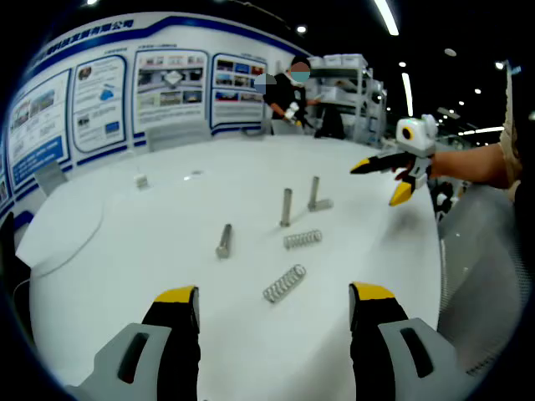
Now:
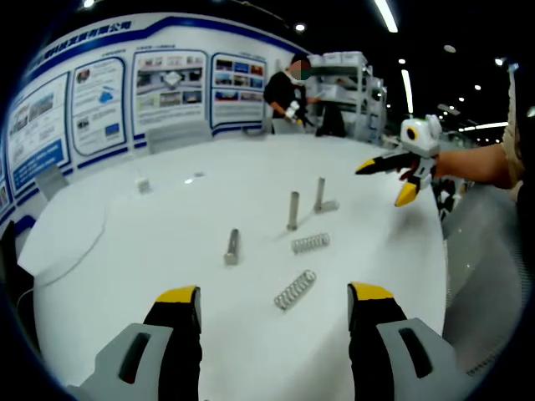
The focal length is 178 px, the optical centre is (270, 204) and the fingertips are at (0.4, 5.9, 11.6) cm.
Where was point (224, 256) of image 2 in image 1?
[216, 250]
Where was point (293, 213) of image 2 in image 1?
[286, 210]
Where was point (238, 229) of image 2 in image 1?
[231, 225]
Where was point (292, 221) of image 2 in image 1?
[285, 218]
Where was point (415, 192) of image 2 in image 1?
[410, 191]
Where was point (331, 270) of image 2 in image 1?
[323, 266]
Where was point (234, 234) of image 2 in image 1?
[227, 229]
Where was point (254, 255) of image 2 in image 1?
[246, 249]
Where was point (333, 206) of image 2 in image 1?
[327, 205]
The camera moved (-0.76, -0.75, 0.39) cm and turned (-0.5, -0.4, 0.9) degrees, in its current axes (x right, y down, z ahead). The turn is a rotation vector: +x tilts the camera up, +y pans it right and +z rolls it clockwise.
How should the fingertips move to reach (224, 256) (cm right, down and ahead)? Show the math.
Same point in image 1: (216, 250)
Lens distortion: small
Corrected for the turn = (216, 250) rotated by (0.5, 0.4, -0.9) degrees = (218, 249)
Shift in y = 249 - 256 = -7 px, too small to triangulate
Depth: about 19.4 cm
Right of the camera: about -5.3 cm
Down from the camera: about 6.0 cm
Offset = (right, down, depth) - fingertips = (-5.3, 6.0, 19.4) - (0.4, 5.9, 11.6) = (-5.7, 0.1, 7.8) cm
Between the fingers? no
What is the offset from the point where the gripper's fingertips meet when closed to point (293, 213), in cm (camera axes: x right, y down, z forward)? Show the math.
Same point in image 1: (286, 210)
Lens distortion: small
Corrected for the turn = (286, 210) rotated by (0.5, 0.4, -0.9) degrees = (287, 208)
Shift in x = 287 - 293 = -6 px, too small to triangulate
Depth: about 25.2 cm
Right of the camera = (x - centre x) * depth / focal length = (293 - 270) * 25.2 / 178 = 3.3 cm
Down from the camera = (y - centre y) * depth / focal length = (213 - 204) * 25.2 / 178 = 1.3 cm
Offset = (right, down, depth) - fingertips = (3.3, 1.3, 25.2) - (0.4, 5.9, 11.6) = (2.9, -4.6, 13.6) cm
Between the fingers? no
